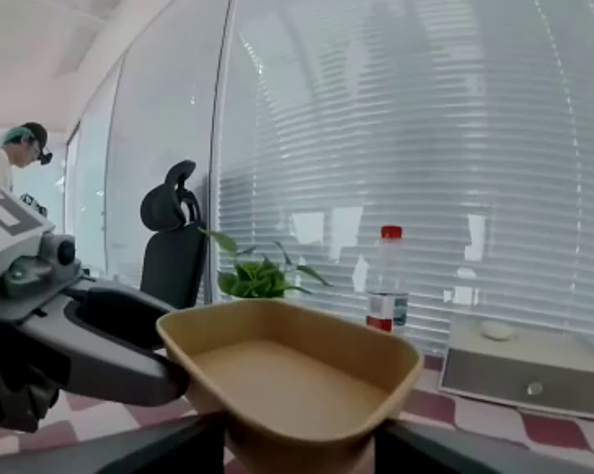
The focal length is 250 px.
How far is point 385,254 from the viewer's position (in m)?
0.352

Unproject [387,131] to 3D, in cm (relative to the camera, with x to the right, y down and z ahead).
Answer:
(18.6, -23.0, 50.7)

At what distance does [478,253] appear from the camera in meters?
0.395

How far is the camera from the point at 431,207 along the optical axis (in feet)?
1.482

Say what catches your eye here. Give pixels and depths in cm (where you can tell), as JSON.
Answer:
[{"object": "container", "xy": [291, 373], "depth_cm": 12.8}, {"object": "distant person", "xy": [23, 149]}, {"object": "office chair", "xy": [172, 237], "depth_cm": 67.3}]

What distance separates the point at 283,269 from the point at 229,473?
1.670 ft

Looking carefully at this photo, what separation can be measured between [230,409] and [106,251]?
5.434 ft

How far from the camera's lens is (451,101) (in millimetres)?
435

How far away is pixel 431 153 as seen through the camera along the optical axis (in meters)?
0.456

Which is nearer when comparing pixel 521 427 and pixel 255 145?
pixel 521 427

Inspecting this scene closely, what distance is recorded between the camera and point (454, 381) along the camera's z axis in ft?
0.812

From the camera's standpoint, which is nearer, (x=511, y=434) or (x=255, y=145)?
(x=511, y=434)

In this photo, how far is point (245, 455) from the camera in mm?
70

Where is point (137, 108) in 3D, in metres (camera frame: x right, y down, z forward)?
(-0.782, -0.684, 1.118)

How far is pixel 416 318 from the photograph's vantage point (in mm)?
441

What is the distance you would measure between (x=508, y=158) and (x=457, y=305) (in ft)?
0.961

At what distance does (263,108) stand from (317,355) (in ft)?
2.322

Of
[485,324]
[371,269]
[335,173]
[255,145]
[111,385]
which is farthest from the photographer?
[255,145]
